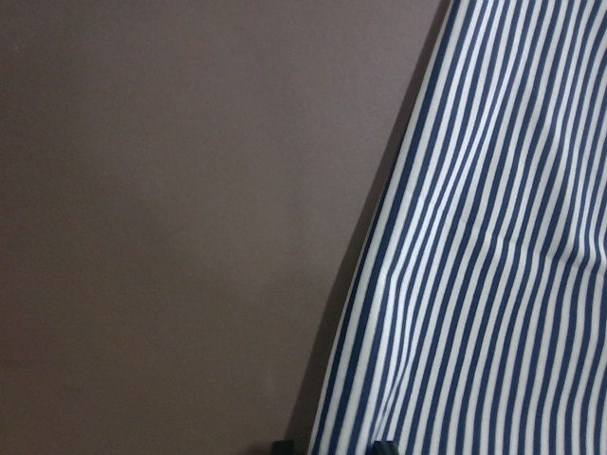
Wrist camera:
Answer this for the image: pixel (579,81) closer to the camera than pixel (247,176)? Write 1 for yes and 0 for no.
0
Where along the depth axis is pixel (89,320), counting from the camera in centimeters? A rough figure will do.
14 centimetres
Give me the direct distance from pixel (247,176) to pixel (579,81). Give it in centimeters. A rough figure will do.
16 centimetres
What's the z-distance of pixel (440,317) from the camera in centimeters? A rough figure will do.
18 centimetres
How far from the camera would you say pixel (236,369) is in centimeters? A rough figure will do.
15 centimetres
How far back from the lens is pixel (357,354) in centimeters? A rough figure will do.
16 centimetres
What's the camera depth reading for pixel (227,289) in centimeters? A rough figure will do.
16 centimetres
